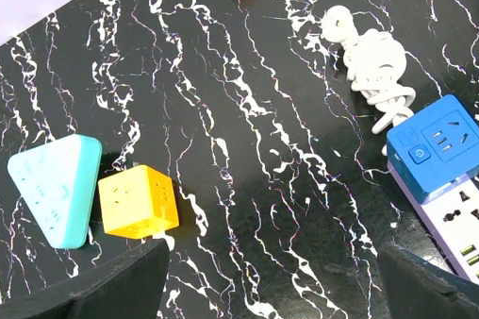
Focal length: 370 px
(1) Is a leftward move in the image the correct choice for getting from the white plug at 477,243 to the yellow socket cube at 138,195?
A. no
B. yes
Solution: B
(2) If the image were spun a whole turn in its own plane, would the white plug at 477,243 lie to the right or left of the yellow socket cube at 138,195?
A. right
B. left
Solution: A
